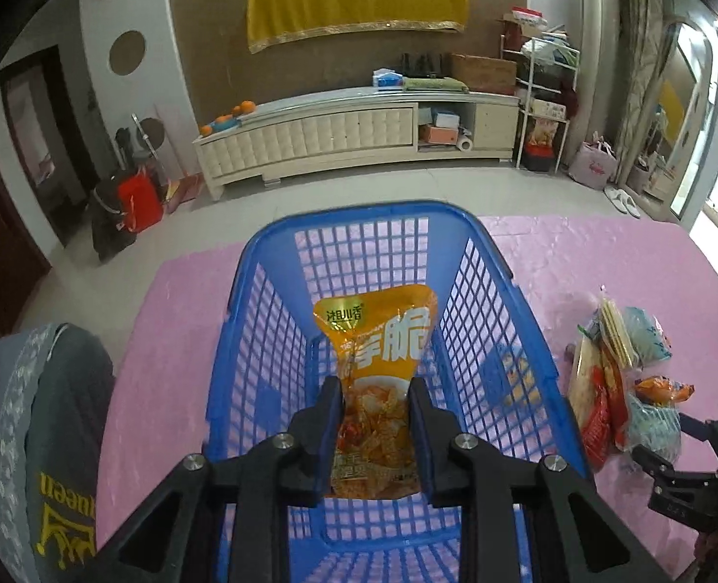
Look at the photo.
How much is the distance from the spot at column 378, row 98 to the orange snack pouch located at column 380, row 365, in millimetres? about 1410 mm
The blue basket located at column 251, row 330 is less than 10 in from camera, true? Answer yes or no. yes
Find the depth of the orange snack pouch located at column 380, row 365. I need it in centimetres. about 12 cm
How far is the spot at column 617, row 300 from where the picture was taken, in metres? about 0.29 m
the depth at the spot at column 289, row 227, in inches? about 9 in
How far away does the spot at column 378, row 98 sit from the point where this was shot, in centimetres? about 118 cm
